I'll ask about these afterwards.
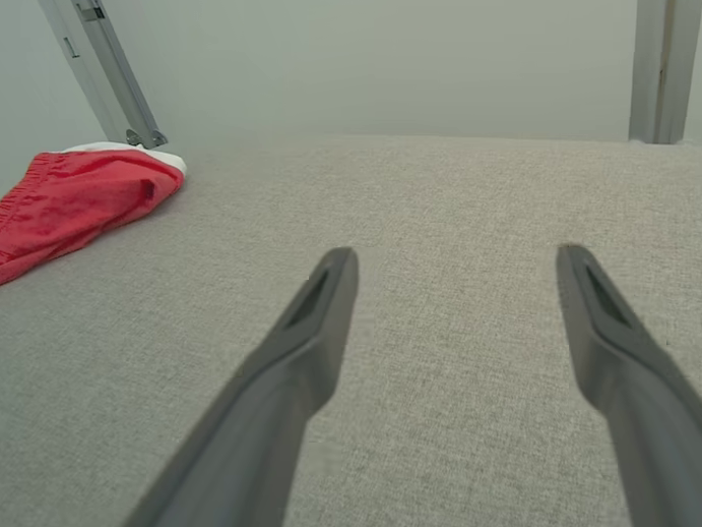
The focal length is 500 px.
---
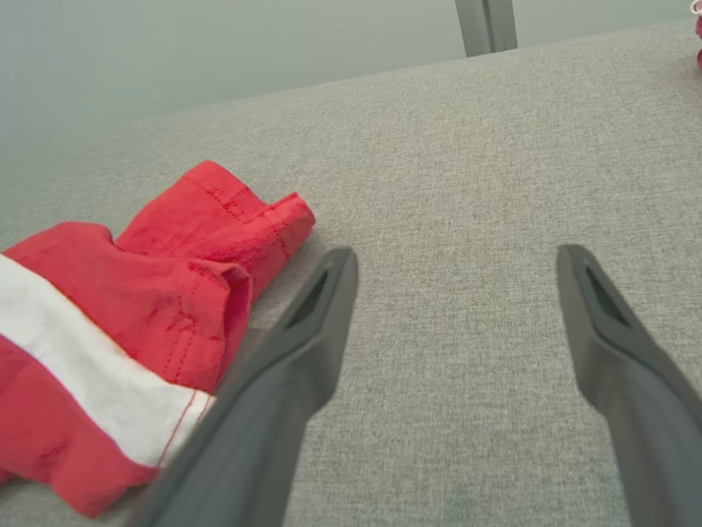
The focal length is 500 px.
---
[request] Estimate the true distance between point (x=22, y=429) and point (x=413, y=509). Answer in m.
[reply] 0.151 metres
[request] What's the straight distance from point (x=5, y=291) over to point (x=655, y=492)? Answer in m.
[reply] 0.244 metres
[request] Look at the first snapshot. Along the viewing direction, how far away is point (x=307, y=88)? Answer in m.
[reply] 0.895 metres
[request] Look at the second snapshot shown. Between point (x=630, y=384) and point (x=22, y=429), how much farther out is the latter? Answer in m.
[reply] 0.139 metres
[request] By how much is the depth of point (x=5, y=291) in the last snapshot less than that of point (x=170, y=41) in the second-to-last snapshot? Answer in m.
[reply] 0.758 metres
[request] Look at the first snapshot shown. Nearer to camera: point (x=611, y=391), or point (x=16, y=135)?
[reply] point (x=611, y=391)
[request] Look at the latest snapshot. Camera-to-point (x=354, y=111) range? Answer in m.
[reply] 0.368 metres
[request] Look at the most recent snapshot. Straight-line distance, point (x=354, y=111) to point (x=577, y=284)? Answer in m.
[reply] 0.303 metres
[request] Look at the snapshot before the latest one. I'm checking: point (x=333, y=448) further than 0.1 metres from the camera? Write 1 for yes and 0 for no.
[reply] 1
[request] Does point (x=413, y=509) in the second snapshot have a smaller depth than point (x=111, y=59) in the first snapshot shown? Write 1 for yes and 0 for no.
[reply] 1
